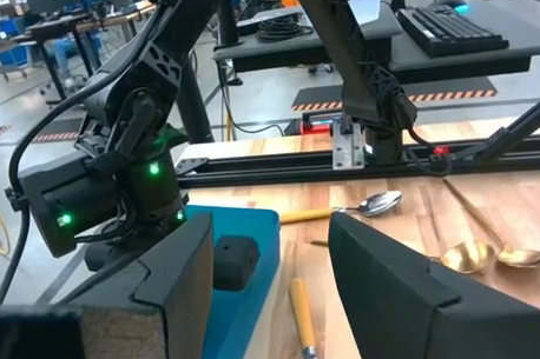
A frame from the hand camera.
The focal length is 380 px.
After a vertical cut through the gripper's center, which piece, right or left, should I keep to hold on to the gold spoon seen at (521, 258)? right
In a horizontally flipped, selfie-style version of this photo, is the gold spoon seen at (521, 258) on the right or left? left
